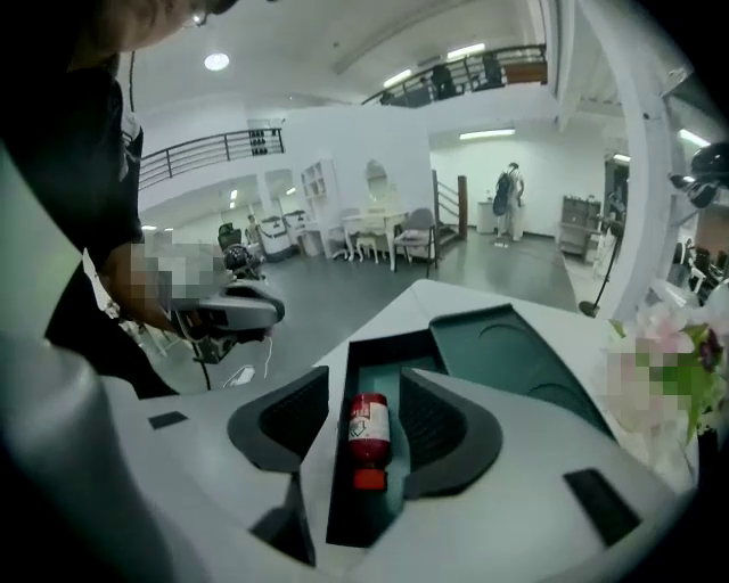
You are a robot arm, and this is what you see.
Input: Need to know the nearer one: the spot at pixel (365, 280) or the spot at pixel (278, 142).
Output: spot at pixel (365, 280)
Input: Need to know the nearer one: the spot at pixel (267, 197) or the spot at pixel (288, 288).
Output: spot at pixel (288, 288)
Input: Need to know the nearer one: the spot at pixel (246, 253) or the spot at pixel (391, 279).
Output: spot at pixel (246, 253)
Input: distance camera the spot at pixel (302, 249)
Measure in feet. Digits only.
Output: 13.1
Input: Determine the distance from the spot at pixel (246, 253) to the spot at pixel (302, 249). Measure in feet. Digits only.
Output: 8.4
